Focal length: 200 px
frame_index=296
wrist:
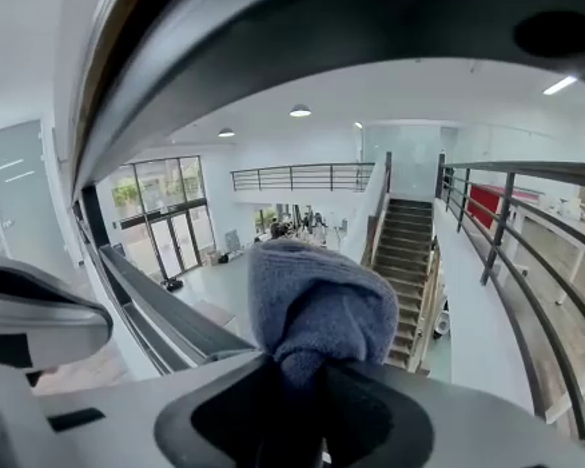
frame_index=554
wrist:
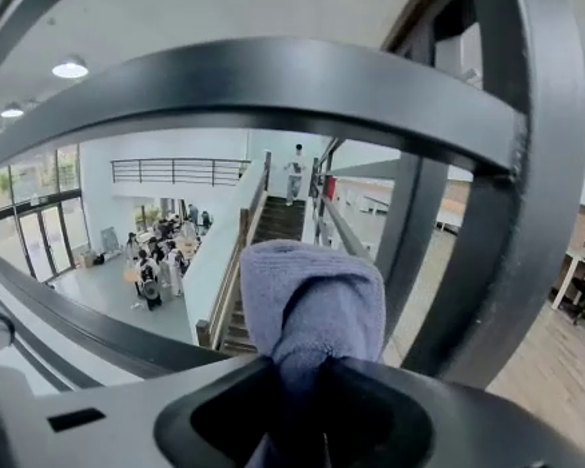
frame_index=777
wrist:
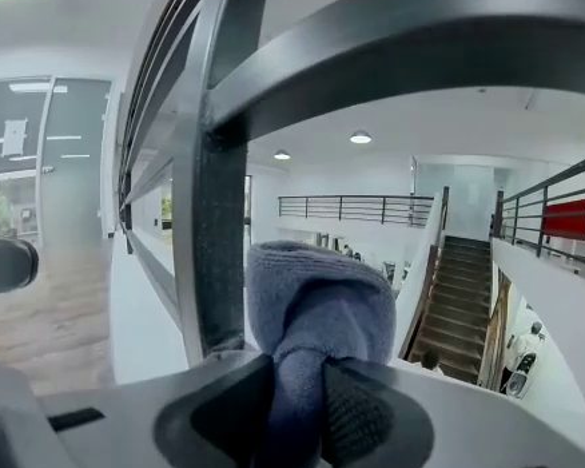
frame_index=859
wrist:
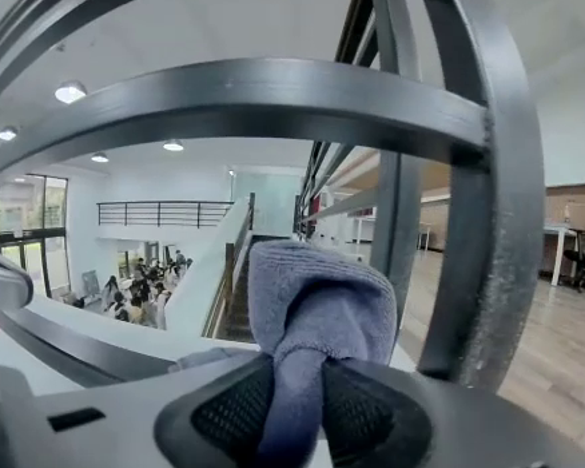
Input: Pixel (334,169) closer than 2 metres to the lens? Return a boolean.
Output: True
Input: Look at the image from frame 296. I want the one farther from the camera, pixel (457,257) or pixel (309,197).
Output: Pixel (309,197)
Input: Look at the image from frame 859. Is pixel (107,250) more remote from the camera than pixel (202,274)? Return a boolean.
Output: True
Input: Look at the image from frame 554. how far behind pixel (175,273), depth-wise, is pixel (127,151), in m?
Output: 1.61 metres
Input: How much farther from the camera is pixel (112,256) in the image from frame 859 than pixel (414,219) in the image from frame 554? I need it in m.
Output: 7.12 metres
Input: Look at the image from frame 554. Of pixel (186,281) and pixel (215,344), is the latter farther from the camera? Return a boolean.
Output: True
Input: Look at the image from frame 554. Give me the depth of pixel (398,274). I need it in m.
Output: 0.25 metres
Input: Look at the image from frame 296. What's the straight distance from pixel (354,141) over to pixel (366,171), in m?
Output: 1.06 metres
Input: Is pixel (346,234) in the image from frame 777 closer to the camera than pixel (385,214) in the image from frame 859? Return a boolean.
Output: False
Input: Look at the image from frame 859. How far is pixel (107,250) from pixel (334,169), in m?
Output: 10.36 metres
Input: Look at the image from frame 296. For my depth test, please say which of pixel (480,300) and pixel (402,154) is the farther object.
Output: Pixel (402,154)
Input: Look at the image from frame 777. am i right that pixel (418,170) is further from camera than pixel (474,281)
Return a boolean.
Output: True
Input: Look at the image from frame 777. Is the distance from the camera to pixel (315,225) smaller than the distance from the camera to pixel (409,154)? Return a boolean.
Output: False
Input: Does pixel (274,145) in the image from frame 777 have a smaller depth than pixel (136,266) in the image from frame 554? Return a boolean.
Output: False
